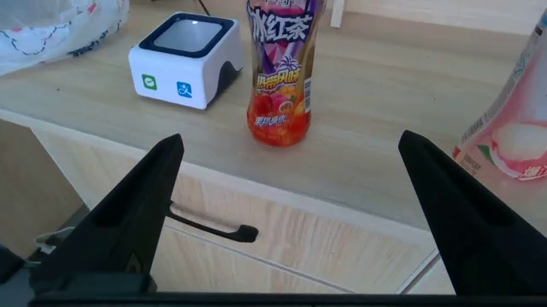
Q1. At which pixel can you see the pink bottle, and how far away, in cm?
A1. (508, 128), 20 cm

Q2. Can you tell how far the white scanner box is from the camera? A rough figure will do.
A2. 29 cm

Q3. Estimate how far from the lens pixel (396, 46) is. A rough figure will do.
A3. 46 cm

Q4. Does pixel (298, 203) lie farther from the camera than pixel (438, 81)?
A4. nope

